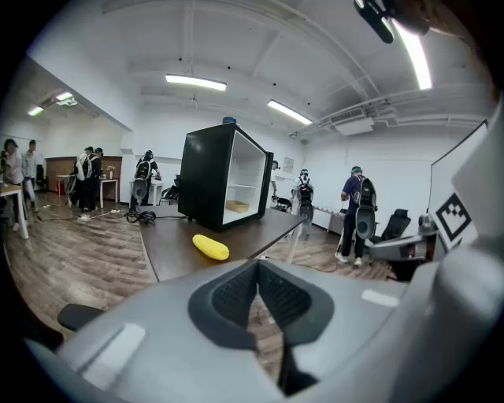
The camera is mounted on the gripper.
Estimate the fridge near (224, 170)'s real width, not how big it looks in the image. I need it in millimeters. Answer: 591 mm
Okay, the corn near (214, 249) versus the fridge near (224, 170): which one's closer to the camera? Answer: The corn
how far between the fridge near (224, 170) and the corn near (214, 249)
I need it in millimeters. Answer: 318 mm
